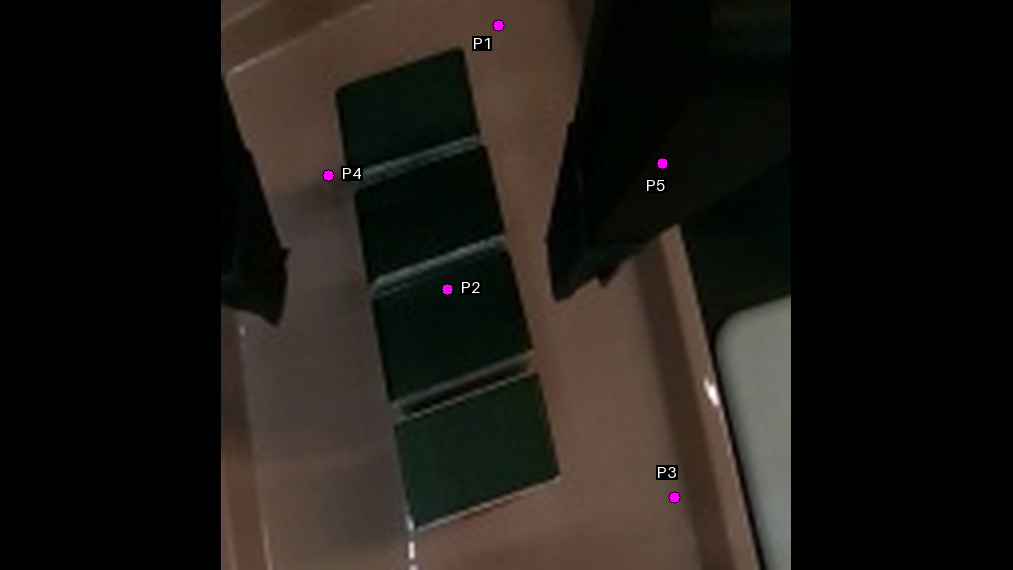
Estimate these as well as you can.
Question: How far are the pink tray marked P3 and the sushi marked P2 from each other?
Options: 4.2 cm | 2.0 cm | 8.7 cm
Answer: 8.7 cm

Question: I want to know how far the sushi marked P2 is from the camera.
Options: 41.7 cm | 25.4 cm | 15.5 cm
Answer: 15.5 cm

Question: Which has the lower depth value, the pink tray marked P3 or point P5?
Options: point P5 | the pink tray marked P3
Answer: point P5

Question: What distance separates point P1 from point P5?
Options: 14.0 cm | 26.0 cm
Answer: 14.0 cm

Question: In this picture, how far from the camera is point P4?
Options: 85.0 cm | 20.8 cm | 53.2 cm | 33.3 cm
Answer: 20.8 cm

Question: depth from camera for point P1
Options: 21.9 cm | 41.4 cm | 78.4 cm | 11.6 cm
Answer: 21.9 cm

